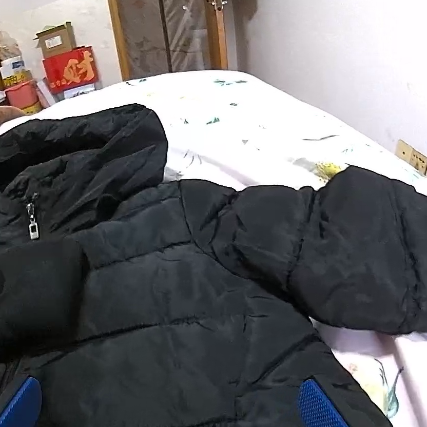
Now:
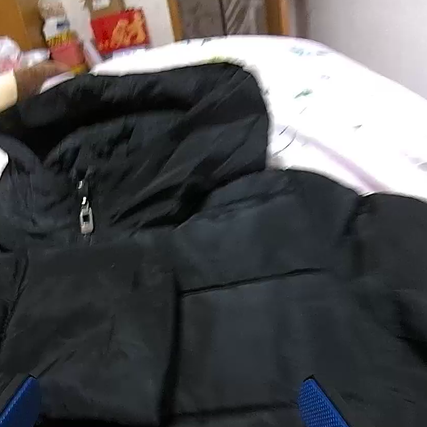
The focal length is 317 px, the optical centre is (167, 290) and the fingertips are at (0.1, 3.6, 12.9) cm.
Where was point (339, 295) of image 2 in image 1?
[198, 255]
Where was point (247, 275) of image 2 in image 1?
[137, 251]
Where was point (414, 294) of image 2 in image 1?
[253, 246]
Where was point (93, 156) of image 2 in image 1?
[38, 184]
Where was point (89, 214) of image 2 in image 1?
[35, 226]
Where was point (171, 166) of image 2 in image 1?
[92, 187]
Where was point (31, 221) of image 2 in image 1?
out of view
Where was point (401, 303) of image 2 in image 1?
[242, 253]
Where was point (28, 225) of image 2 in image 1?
out of view
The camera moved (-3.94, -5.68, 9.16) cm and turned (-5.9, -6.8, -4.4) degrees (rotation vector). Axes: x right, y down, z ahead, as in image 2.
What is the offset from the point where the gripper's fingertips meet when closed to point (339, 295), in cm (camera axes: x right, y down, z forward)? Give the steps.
Same point in image 1: (198, 255)
Lens distortion: too large to triangulate
Estimated depth ≈ 16.7 cm
Right of the camera ≈ 10.2 cm
Down from the camera ≈ 0.3 cm
Offset = (right, down, depth) - fingertips = (10.2, 0.3, 16.7) - (0.1, 3.6, 12.9) = (10.1, -3.3, 3.8) cm
Would the fingertips close on that exact spot? no
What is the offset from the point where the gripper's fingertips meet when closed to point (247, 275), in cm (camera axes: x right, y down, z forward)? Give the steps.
Same point in image 1: (137, 251)
Lens distortion: small
With the camera's turn undone = (137, 251) rotated by (5.9, 6.8, 4.4) degrees = (179, 217)
Parallax in x = 179 - 247 = -68 px
Pixels from centre = 179 - 167 = 12 px
Depth = (focal length * move right - pixels from centre * move ahead) / parallax = (317 * (-3.94) - 12 * 9.16) / (-68) = (-1248.98 - 109.92) / (-68) = -1358.9 / (-68) = 20.0 cm
Right of the camera ≈ 5.2 cm
Down from the camera ≈ -1.0 cm
Offset = (right, down, depth) - fingertips = (5.2, -1.0, 20.0) - (0.1, 3.6, 12.9) = (5.1, -4.6, 7.1) cm
Would the fingertips close on that exact spot? no
